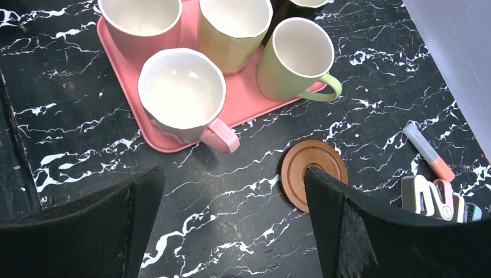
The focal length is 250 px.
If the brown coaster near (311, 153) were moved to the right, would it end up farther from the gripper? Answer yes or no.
Yes
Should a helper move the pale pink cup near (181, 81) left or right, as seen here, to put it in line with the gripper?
Right
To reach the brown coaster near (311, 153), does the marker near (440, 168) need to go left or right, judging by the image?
Left
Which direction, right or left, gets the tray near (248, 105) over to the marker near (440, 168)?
Right
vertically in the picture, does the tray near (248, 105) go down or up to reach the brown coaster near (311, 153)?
Down
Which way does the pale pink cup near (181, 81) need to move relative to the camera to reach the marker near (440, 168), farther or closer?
Farther
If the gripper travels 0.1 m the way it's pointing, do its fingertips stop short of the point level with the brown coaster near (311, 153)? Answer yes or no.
Yes
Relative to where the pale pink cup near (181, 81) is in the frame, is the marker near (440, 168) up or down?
Down
